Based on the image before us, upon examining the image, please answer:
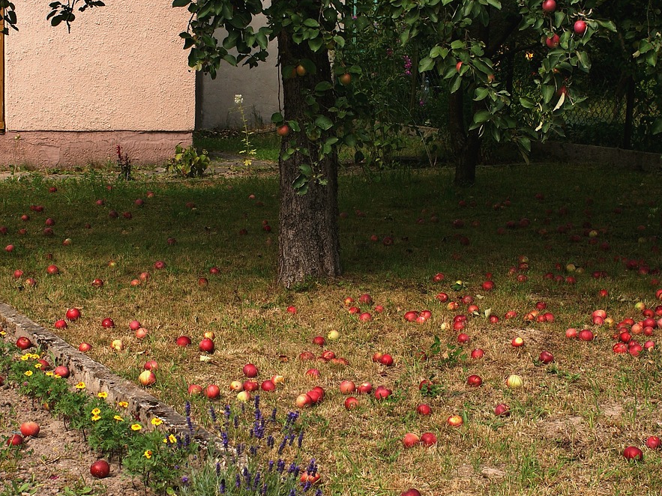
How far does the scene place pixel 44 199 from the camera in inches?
414

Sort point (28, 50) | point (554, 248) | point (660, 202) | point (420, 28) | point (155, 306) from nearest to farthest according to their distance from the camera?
1. point (420, 28)
2. point (155, 306)
3. point (554, 248)
4. point (660, 202)
5. point (28, 50)

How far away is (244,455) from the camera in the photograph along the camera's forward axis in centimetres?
385

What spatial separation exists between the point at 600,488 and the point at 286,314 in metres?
2.88

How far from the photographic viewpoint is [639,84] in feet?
43.0

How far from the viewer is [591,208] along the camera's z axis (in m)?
10.2

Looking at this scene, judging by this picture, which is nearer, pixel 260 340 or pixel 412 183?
pixel 260 340

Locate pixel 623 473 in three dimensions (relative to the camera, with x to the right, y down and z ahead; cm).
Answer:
(124, 96, 395)

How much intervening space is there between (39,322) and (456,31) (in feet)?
10.5

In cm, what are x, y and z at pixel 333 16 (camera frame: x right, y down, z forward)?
(2, -131, 529)

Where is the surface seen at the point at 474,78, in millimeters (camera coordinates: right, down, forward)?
(732, -864, 4765)

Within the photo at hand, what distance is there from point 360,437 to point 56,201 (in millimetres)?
7052

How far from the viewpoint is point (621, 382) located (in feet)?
16.5

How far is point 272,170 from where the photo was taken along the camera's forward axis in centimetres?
1339

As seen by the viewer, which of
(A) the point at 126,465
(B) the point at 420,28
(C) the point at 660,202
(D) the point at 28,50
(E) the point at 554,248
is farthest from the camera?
(D) the point at 28,50

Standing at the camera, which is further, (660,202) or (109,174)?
(109,174)

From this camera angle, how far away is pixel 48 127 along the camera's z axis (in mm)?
12716

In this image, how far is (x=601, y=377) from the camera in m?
5.14

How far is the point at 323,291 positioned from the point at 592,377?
7.52ft

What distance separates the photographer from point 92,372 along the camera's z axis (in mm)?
4881

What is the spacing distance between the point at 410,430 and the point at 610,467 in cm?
91

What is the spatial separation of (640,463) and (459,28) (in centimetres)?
242

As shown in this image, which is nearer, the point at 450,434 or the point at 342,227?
the point at 450,434
